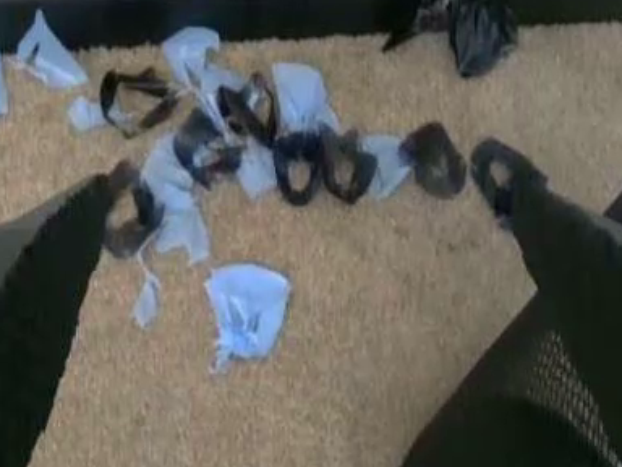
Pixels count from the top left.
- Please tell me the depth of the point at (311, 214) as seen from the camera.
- 436 millimetres
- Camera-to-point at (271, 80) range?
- 472 millimetres
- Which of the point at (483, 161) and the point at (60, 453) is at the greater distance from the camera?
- The point at (483, 161)
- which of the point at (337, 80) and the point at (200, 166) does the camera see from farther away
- The point at (337, 80)
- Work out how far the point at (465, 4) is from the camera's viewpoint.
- 517 millimetres
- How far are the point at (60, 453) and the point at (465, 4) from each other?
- 453 millimetres
